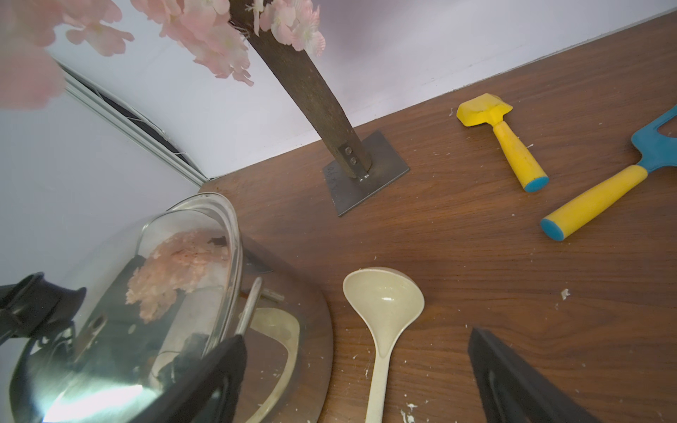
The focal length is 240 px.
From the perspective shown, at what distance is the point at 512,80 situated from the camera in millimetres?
391

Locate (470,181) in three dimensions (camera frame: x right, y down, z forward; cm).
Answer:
(17.7, -4.1, 33.2)

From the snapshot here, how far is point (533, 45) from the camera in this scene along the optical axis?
1.275 feet

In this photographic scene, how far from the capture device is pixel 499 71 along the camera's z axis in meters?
0.417

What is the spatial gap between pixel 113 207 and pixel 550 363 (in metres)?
0.981

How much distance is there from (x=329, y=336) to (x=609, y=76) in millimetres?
482

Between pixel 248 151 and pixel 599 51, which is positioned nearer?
pixel 599 51

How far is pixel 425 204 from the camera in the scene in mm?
350

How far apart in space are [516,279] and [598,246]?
0.247 feet

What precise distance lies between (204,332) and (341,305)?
0.634 ft

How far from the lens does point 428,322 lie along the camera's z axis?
0.267m

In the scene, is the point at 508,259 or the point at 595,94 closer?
the point at 508,259

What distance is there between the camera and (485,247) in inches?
10.89

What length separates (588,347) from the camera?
19.6cm

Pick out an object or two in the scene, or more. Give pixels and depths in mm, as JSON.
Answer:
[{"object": "spoon", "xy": [385, 304], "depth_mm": 277}]

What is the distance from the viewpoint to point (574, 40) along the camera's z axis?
1.220ft

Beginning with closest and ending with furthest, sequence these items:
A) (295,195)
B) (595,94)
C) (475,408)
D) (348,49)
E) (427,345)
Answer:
1. (475,408)
2. (427,345)
3. (595,94)
4. (348,49)
5. (295,195)

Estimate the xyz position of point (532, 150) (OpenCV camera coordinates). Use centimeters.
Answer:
(24.7, -7.5, 30.9)
